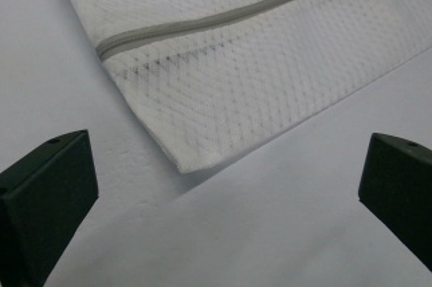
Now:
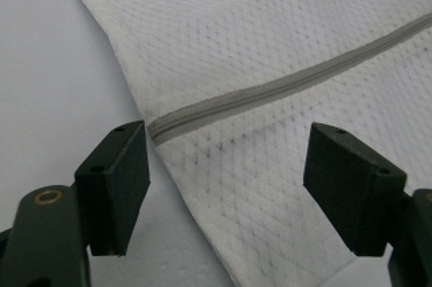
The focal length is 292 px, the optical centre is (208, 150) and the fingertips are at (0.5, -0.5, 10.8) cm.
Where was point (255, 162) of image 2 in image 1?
[188, 76]
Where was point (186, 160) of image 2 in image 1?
[128, 70]
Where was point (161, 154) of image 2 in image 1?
[107, 67]
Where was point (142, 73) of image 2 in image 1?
[91, 8]
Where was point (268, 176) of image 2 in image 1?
[199, 86]
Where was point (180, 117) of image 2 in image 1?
[122, 38]
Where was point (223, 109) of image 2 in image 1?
[160, 34]
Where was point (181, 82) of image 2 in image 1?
[125, 15]
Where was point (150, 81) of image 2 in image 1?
[98, 13]
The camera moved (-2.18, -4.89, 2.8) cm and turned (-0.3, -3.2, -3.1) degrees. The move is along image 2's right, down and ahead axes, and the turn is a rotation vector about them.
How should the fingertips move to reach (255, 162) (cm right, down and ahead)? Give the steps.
Same point in image 1: (188, 76)
Lens distortion: small
Without the rotation = (188, 76) rotated by (0.3, 3.2, 3.1) degrees = (208, 74)
Parallax in y = 74 - 162 = -88 px
Pixels from centre = 74 - 150 = -76 px
Depth = (focal length · move down - pixels from centre · move ahead) / parallax = (292 · (-4.89) - (-76) · 2.8) / (-88) = (-1427.88 - (-212.8)) / (-88) = -1215.08 / (-88) = 13.8 cm
Right of the camera = (x - centre x) · depth / focal length = (255 - 208) · 13.8 / 292 = 2.2 cm
Down from the camera = (y - centre y) · depth / focal length = (162 - 150) · 13.8 / 292 = 0.6 cm
Offset = (right, down, depth) - fingertips = (2.2, 0.6, 13.8) - (0.5, -0.5, 10.8) = (1.7, 1.1, 3.0) cm
Would the fingertips close on that exact spot? no
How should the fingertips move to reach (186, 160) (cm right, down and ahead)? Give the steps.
Same point in image 1: (128, 70)
Lens distortion: small
Without the rotation = (128, 70) rotated by (0.3, 3.2, 3.1) degrees = (150, 66)
Parallax in y = 66 - 160 = -94 px
Pixels from centre = 66 - 150 = -84 px
Depth = (focal length · move down - pixels from centre · move ahead) / parallax = (292 · (-4.89) - (-84) · 2.8) / (-94) = (-1427.88 - (-235.2)) / (-94) = -1192.68 / (-94) = 12.7 cm
Right of the camera = (x - centre x) · depth / focal length = (186 - 208) · 12.7 / 292 = -1.0 cm
Down from the camera = (y - centre y) · depth / focal length = (160 - 150) · 12.7 / 292 = 0.4 cm
Offset = (right, down, depth) - fingertips = (-1.0, 0.4, 12.7) - (0.5, -0.5, 10.8) = (-1.5, 0.9, 1.9) cm
Would the fingertips close on that exact spot? no
